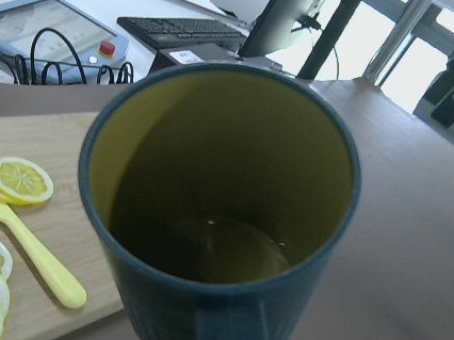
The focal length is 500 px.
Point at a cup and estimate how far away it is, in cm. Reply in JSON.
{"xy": [219, 170], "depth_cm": 18.2}
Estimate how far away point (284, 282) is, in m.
0.110
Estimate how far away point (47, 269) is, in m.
0.377
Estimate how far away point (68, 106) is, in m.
0.602
